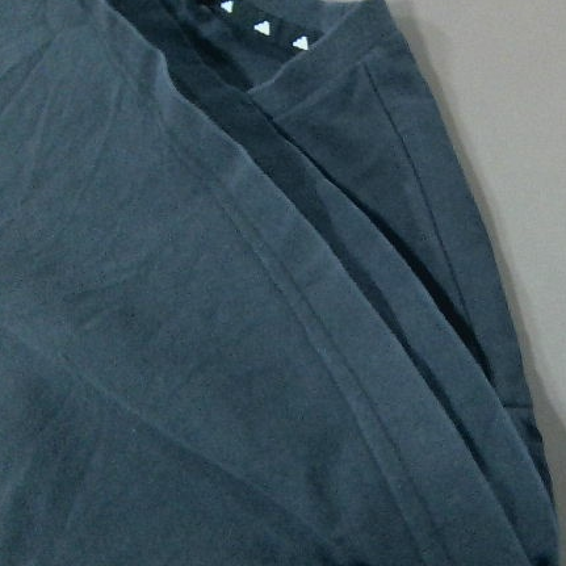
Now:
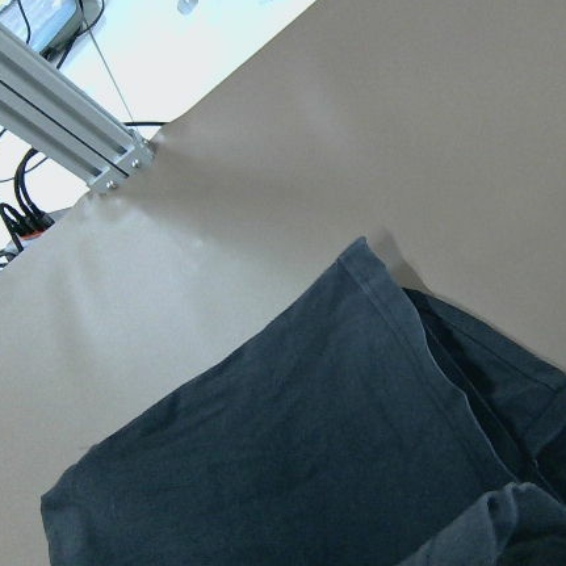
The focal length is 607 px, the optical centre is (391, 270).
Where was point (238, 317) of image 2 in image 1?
out of view
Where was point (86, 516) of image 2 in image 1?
out of view
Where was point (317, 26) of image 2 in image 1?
out of view
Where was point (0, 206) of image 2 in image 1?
out of view
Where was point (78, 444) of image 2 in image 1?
out of view
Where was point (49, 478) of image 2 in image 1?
out of view
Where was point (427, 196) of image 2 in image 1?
out of view
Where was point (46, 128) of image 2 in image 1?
out of view
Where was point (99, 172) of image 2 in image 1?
out of view
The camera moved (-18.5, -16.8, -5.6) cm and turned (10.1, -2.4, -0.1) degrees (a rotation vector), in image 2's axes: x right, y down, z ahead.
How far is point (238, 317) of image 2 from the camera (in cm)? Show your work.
Match in image 1: out of view, so can't triangulate
Depth by eye ≈ 48.7 cm
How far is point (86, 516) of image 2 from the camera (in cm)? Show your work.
Match in image 1: out of view, so can't triangulate
Depth by eye ≈ 43.3 cm
